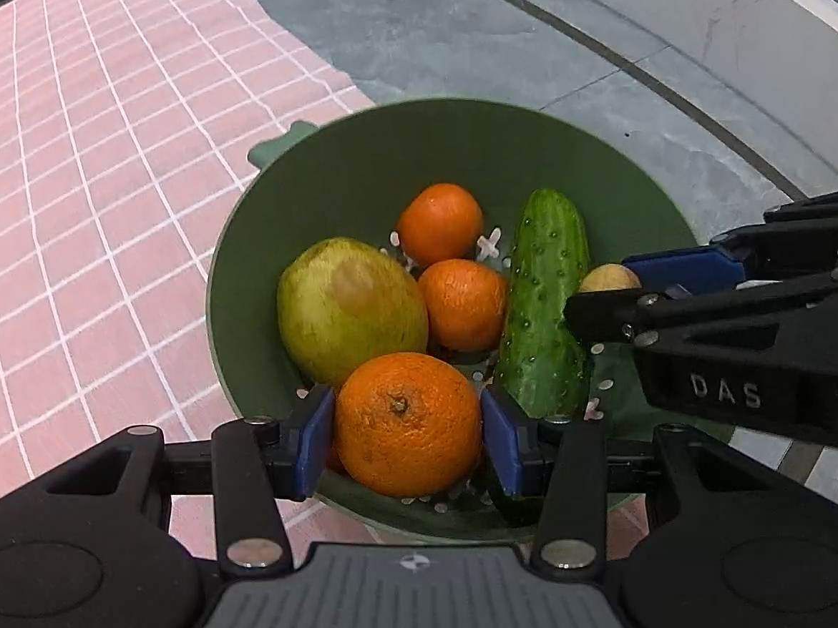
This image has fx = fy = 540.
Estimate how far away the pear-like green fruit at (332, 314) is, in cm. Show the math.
Physical span ~ 6.0 cm
Opposite edges: (280, 337), (414, 279)
Apparent span = sqrt((414 - 280)**2 + (337 - 279)**2) = 146 px
Distance from the camera = focal length * physical span / apparent span = 540 * 6.0 / 146 = 22.2 cm
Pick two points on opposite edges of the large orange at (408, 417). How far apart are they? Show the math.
Physical span ~ 4.1 cm
Opposite edges: (408, 352), (408, 497)
Apparent span = 497 - 352 = 145 px
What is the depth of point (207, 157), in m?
0.34
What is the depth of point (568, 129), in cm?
24.3
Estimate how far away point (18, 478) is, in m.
0.21
